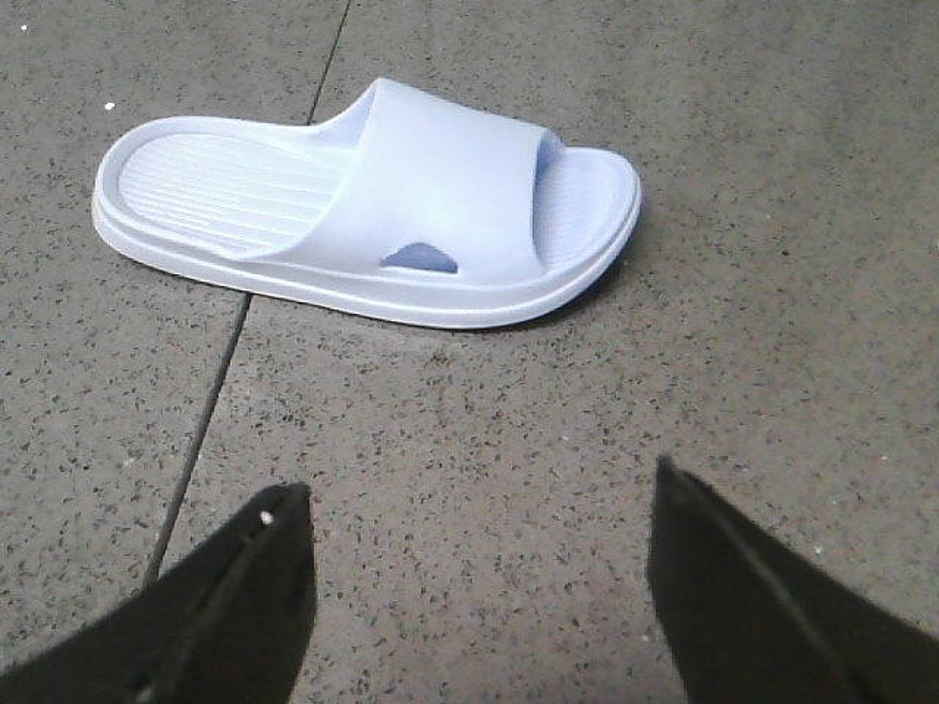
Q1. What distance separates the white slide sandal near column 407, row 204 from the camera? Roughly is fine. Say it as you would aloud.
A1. two hundred eighty-five millimetres

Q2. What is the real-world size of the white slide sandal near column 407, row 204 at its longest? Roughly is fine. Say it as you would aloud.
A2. two hundred twenty-nine millimetres

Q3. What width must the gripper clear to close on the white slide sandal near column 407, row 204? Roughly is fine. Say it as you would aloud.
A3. one hundred millimetres

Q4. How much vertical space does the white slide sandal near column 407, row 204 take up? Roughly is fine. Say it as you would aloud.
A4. fifty-nine millimetres

